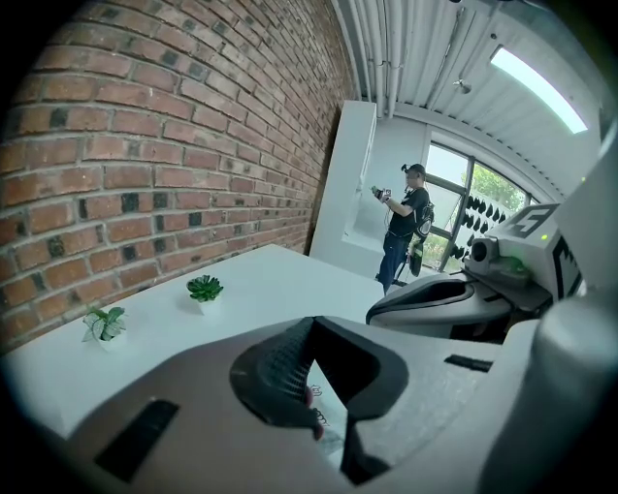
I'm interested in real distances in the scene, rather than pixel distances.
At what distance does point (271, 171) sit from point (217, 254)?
41.7 cm

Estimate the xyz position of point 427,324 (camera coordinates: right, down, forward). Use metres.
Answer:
(0.074, 0.050, 0.071)

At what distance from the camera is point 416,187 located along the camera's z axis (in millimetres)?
1286

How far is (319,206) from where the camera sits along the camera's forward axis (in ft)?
4.38

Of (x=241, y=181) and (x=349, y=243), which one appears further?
(x=349, y=243)

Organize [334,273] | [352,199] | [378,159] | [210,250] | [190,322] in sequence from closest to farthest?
[190,322] → [210,250] → [334,273] → [352,199] → [378,159]

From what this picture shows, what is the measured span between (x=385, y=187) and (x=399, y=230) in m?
0.93

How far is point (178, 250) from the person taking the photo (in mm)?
342

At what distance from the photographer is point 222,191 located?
423mm

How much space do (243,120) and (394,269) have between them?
1847 millimetres

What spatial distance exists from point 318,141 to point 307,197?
40.3cm

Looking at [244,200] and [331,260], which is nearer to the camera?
[244,200]

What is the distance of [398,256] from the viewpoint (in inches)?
59.44

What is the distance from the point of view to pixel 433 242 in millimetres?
2147

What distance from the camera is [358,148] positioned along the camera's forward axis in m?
0.94

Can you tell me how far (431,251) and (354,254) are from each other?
2118mm

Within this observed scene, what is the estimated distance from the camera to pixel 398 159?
1811 mm

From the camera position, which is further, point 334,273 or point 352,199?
point 352,199

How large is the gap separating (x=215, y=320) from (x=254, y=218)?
0.45 metres

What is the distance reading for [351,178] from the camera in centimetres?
101.6

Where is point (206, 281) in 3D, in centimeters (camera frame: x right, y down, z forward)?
(-22.0, 7.4, 27.3)

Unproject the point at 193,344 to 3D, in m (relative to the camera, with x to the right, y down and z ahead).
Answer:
(-0.219, 0.186, 0.205)

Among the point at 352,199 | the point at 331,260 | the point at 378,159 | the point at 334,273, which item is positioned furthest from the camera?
the point at 378,159
